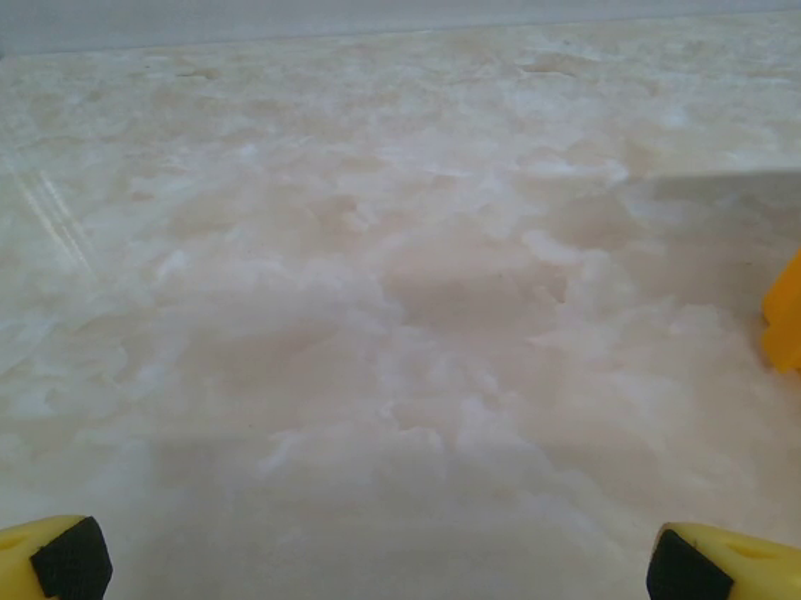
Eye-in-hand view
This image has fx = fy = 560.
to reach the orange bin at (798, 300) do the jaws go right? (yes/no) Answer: yes
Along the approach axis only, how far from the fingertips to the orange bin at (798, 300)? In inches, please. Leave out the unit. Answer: 3.5
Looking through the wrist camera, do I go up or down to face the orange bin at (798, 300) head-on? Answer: up
